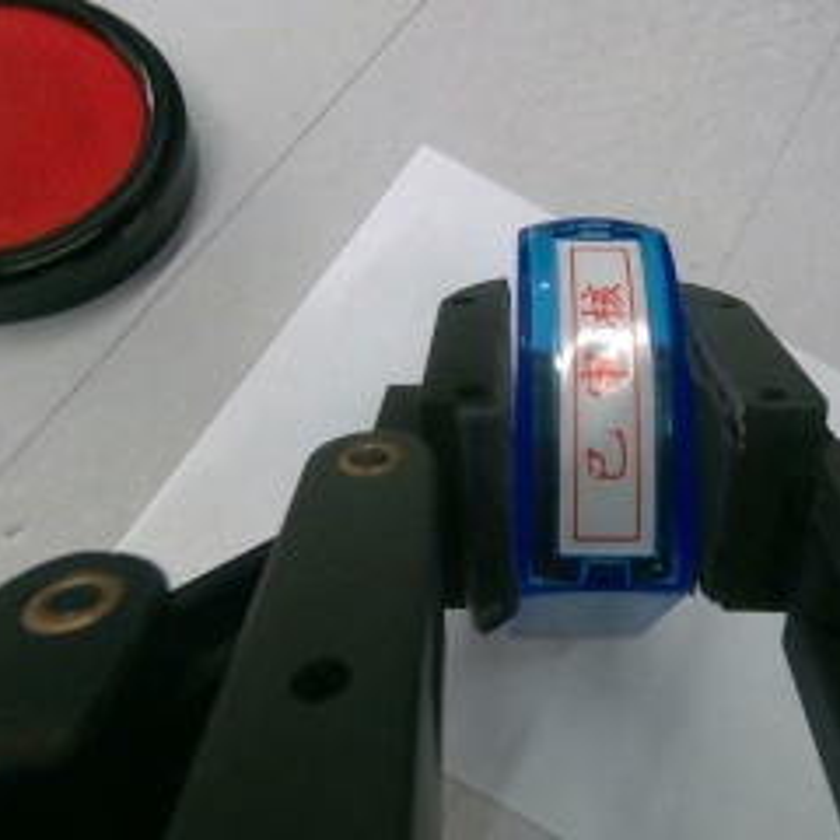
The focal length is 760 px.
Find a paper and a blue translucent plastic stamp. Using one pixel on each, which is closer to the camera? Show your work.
Paper: at (624, 736), depth ≈ 12.8 cm
Blue translucent plastic stamp: at (603, 428), depth ≈ 8.0 cm
Compare the depths: 8.0 < 12.8
Closer: blue translucent plastic stamp
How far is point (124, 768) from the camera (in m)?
0.05
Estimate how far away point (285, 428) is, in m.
0.14
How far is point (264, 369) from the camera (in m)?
0.14
